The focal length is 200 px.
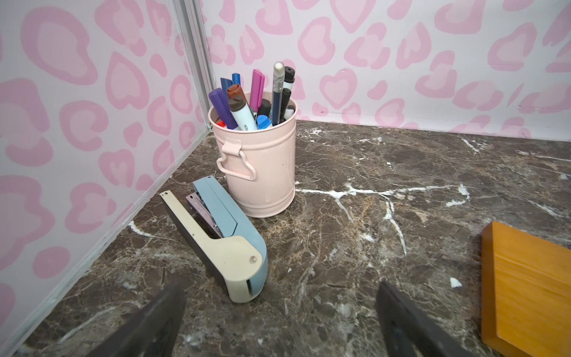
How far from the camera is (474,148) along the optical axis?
1.121 ft

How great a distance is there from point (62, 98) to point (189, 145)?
232mm

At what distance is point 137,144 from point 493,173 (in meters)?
0.56

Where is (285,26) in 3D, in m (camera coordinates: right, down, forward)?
(0.014, -0.266, 0.372)

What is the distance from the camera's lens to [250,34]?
0.39 m

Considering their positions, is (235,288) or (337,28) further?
(337,28)

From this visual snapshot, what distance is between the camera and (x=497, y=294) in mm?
167

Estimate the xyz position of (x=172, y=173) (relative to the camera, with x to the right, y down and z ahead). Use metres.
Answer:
(-0.171, -0.007, 0.325)

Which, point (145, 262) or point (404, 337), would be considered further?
point (145, 262)

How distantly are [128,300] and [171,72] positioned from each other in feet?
1.18

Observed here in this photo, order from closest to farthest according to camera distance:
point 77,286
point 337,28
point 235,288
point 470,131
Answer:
point 235,288 < point 77,286 < point 337,28 < point 470,131

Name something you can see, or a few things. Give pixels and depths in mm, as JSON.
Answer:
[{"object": "stapler", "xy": [222, 241], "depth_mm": 186}, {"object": "pen pot", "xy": [259, 167], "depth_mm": 203}]

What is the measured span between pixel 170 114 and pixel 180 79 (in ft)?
0.23

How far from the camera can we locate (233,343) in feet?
0.54

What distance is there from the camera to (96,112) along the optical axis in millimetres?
269

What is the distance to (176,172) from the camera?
32.5cm

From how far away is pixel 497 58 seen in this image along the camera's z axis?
33.2 cm

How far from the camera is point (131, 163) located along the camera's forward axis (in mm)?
327
